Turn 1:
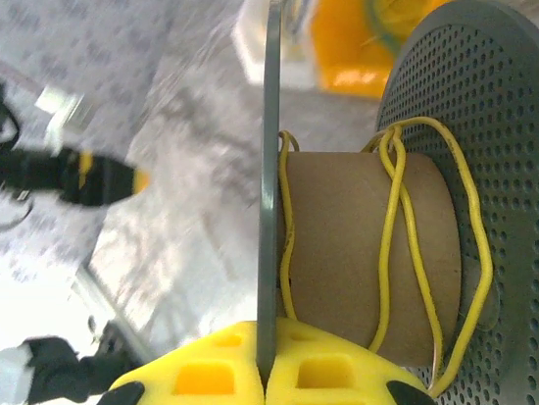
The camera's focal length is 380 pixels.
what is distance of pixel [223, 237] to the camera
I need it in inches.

19.7 inches

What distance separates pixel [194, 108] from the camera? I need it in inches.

24.2 inches

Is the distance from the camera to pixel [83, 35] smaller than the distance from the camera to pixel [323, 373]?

No

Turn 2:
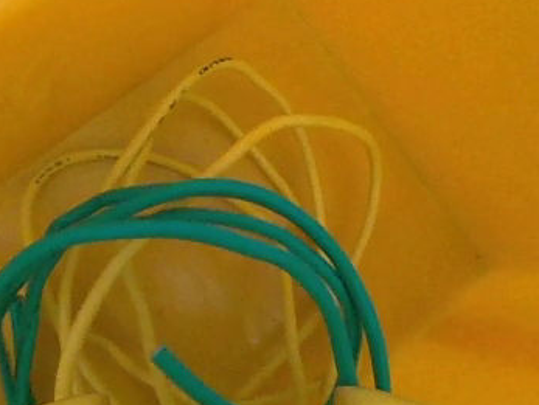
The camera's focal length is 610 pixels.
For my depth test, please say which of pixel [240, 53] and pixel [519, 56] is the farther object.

Pixel [240, 53]

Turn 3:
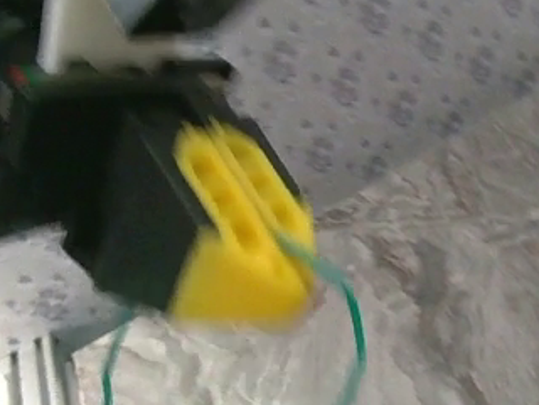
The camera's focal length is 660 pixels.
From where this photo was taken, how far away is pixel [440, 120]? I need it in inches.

32.3 inches

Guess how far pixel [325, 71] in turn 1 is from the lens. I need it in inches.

14.6 inches

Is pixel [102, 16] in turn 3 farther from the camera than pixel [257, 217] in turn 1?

No

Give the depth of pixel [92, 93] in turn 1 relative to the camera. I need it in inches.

29.0 inches

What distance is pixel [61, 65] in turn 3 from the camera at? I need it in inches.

8.3 inches

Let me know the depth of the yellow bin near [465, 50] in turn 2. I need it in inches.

4.7 inches

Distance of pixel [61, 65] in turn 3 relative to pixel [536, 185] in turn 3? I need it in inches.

22.1 inches

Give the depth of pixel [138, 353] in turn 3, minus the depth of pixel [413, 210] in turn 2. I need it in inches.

21.2 inches

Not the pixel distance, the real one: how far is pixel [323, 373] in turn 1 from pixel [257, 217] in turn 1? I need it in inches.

15.4 inches

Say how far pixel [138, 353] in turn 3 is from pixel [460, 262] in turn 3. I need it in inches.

13.6 inches

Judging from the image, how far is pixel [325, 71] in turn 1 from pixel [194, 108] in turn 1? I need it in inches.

11.9 inches

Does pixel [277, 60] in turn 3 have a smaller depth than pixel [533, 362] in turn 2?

No

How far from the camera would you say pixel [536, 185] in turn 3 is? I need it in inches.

25.9 inches

